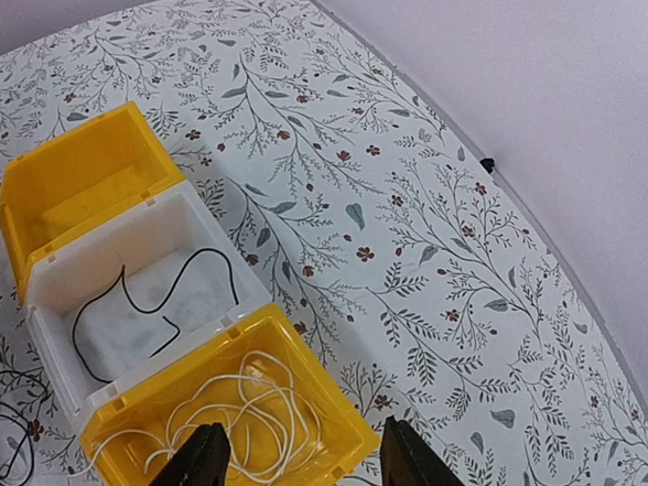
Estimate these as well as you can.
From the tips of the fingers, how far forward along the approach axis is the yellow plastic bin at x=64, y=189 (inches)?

Looks like 10.5 inches.

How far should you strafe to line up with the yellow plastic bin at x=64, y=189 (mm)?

Around 239 millimeters to the left.

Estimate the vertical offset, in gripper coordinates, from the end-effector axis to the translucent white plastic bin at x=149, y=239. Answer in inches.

Move the gripper 1.3 inches down.

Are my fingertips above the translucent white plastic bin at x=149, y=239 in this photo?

No.

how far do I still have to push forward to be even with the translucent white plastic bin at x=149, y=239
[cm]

Something like 20.9 centimeters.

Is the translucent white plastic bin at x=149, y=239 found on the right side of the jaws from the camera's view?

No.

